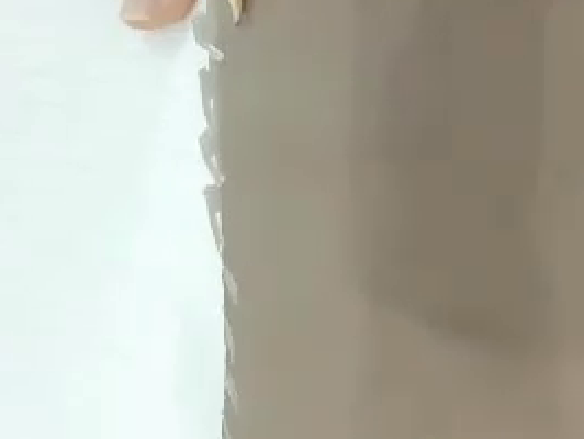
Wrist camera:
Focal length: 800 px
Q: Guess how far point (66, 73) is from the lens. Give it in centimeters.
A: ~19.3 centimeters
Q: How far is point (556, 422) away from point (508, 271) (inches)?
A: ~2.7 inches
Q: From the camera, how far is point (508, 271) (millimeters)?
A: ~315 millimeters
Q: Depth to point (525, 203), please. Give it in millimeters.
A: ~301 millimeters
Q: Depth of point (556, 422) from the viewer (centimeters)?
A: ~31.7 centimeters
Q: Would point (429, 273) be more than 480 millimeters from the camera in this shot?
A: nope
